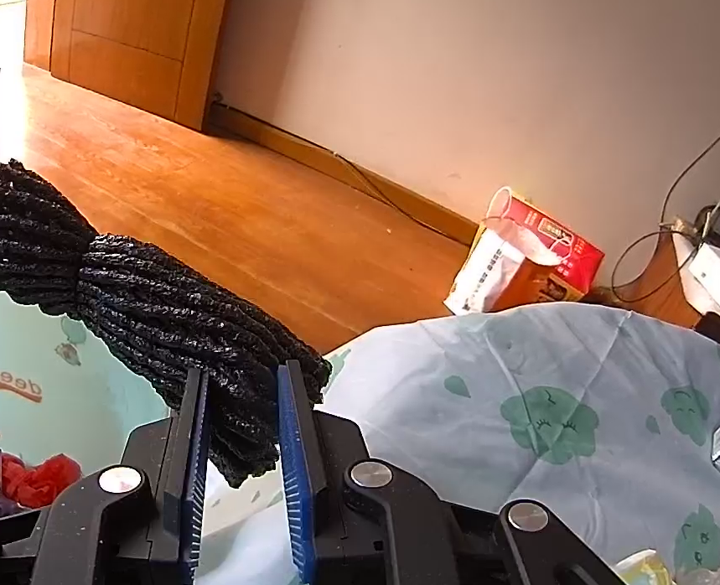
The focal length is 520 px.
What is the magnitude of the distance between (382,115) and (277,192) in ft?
1.404

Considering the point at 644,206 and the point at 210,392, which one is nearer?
the point at 210,392

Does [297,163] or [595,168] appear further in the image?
[297,163]

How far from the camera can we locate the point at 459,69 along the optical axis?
1471mm

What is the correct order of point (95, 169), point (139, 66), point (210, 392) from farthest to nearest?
1. point (139, 66)
2. point (95, 169)
3. point (210, 392)

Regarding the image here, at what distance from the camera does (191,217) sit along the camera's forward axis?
1330 millimetres

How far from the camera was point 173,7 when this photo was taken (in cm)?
148.4

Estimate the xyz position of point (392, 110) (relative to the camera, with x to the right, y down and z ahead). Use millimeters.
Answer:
(122, -578, 1599)

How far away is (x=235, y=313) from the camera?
129mm

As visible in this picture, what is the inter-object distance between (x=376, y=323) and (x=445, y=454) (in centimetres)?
106.4

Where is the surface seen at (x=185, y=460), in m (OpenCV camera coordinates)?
(-0.028, 0.029, 0.082)

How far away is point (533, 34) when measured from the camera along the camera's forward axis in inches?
52.85

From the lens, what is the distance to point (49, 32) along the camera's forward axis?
166.9 cm

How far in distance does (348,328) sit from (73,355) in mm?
963

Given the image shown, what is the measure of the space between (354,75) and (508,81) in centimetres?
50.1

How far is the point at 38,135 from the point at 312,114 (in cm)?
93.3

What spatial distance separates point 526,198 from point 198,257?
1.038m

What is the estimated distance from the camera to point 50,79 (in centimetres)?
174.2

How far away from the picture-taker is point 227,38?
1.623 m

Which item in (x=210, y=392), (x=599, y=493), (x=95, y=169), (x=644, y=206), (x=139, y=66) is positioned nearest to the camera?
(x=210, y=392)

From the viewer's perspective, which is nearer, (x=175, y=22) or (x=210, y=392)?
(x=210, y=392)

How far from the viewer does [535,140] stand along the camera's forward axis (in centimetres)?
150.3

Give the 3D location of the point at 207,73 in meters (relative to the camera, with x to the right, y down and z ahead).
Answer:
(-0.494, -0.745, 1.588)
